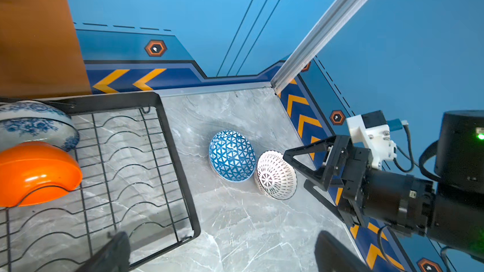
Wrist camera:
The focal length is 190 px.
Sideways, where's the dish rack seen at (32, 244) compared to the fingertips in inches?
Answer:
11.3 to the left
The blue-white floral bowl seen at (232, 155) left of the gripper?
Answer:
No
Based on this wrist cam shot, is the orange bowl seen at (30, 169) left of where the TCP is now?
Answer:
Yes
